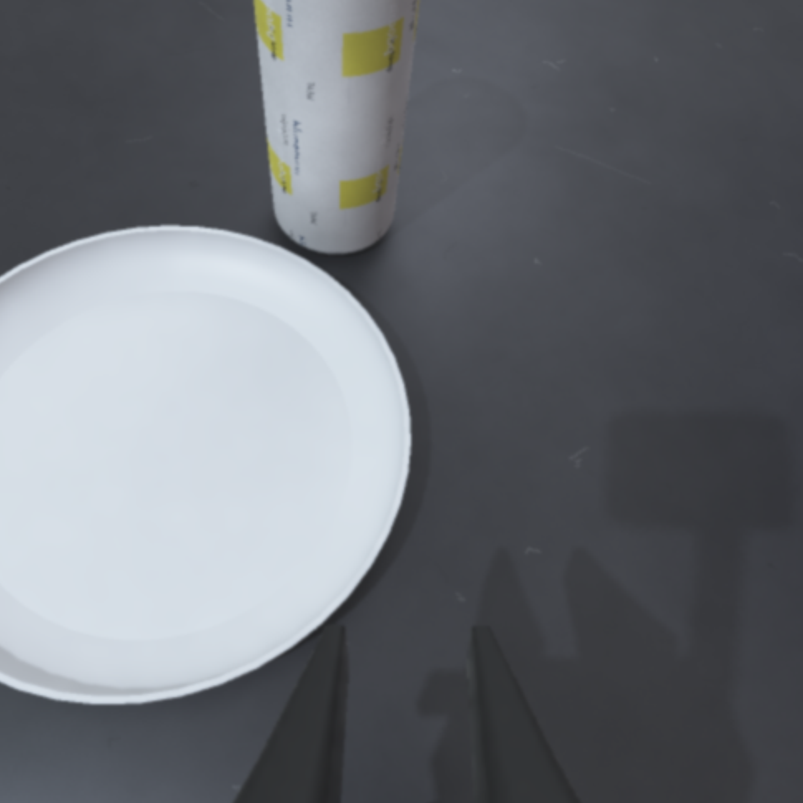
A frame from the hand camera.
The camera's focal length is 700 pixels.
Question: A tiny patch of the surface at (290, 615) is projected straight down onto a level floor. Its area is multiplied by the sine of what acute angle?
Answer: 59°.

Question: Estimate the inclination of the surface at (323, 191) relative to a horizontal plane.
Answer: 90°.

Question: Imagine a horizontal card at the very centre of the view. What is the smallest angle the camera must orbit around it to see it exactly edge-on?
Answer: 62°.

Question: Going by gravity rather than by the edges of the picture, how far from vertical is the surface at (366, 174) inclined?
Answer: 0°.

